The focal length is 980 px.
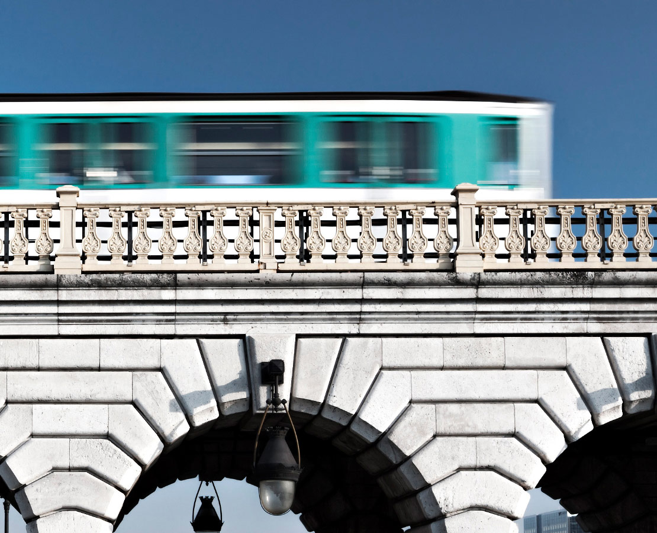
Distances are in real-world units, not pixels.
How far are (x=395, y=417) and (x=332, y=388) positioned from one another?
0.79 m

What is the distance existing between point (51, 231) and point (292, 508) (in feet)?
22.6

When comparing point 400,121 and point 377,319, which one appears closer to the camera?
point 377,319

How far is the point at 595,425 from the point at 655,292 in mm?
1682

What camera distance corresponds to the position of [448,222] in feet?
38.1

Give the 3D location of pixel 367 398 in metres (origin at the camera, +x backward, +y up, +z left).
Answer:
(-11.12, -1.51, -0.45)

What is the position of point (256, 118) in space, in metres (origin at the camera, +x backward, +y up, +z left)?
(-15.45, 2.34, 1.14)

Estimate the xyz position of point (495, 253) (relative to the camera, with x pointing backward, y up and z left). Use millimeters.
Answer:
(-11547, 150, -1970)

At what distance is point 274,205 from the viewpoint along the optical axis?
11.5 m

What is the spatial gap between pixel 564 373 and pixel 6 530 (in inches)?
493

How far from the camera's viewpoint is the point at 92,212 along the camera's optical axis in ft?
37.4

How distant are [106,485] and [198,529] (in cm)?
260

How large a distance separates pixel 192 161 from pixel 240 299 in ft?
15.8

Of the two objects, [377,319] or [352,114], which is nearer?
[377,319]

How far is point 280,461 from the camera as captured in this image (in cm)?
995

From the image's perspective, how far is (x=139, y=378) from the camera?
1105 cm

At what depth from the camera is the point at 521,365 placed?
1120 centimetres

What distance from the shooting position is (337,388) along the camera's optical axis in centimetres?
1110

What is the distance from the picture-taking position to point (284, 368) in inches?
434

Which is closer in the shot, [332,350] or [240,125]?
[332,350]

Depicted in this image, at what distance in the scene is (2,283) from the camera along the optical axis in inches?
432
